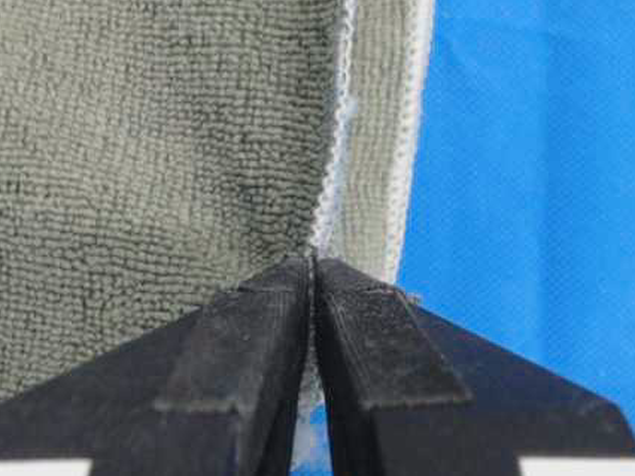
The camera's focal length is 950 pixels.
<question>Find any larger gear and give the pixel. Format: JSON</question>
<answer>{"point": null}</answer>
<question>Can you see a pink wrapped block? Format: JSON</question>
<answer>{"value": false}</answer>
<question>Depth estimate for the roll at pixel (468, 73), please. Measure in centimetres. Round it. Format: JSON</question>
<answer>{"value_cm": null}</answer>
<question>Give me the depth of the spot at (176, 143). Measure in centimetres. Round it. Format: JSON</question>
<answer>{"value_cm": 20}</answer>
